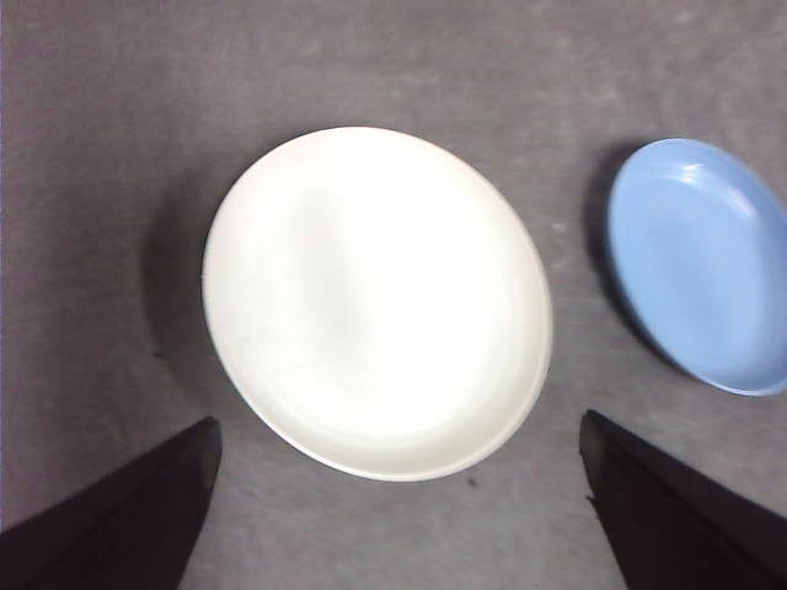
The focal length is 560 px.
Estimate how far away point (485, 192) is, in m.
0.360
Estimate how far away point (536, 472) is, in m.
0.341
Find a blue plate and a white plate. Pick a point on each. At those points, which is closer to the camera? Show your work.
Blue plate: at (703, 264), depth ≈ 43.9 cm
White plate: at (378, 301), depth ≈ 33.4 cm
Comparison: 33.4 < 43.9
Answer: white plate
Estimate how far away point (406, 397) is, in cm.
32.1
